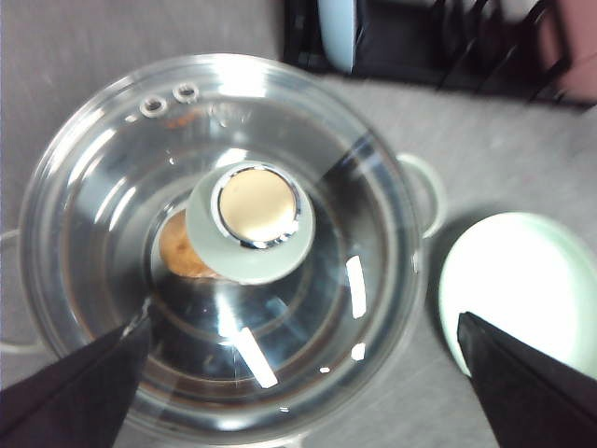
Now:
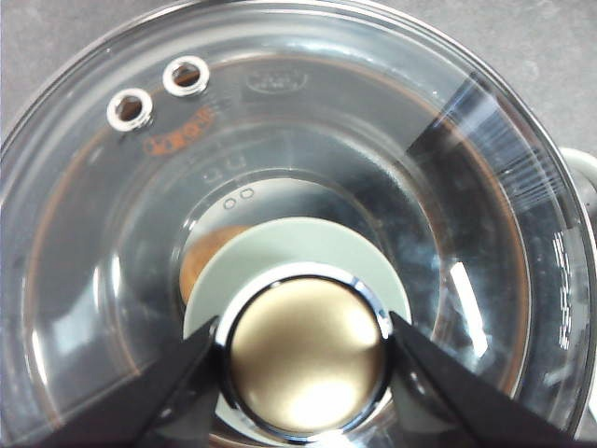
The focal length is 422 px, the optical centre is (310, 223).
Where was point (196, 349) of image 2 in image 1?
on the gripper
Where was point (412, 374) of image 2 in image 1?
on the gripper
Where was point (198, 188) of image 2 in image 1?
[174, 185]
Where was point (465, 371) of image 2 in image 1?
on the gripper
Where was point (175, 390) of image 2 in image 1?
on the gripper
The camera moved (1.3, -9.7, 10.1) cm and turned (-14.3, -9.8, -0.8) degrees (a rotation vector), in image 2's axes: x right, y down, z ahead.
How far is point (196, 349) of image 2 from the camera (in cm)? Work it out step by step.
In image 1: it moves with the camera, so can't triangulate
Depth ≈ 10.3 cm
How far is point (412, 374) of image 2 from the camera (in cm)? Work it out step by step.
In image 1: it moves with the camera, so can't triangulate
Depth ≈ 9.7 cm
